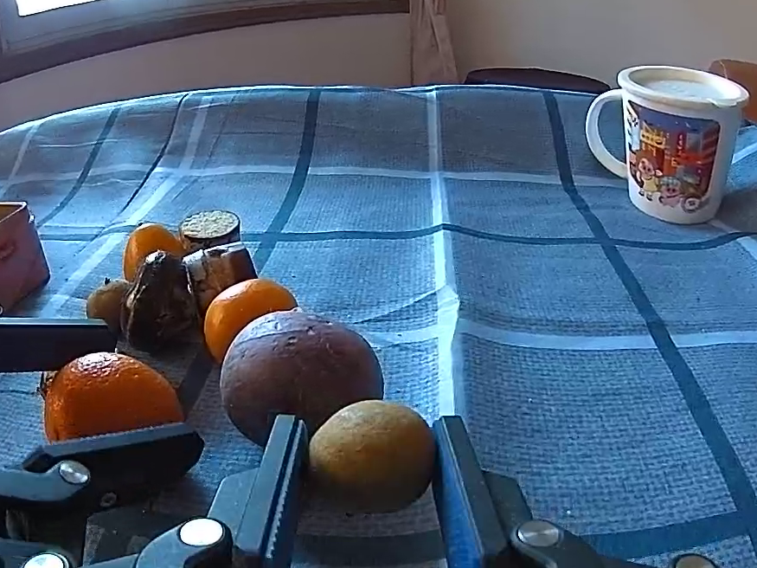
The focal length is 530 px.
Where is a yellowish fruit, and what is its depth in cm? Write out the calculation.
Position in the image: (370, 455)
Endpoints: (372, 400), (372, 513)
Apparent size = 513 - 400 = 113 px
Physical size ≈ 2.4 cm
Distance = focal length * physical size / apparent size = 530 * 2.4 / 113 = 11.3 cm
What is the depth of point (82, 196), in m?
0.40
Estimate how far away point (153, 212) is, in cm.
34.9
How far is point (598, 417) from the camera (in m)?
0.18
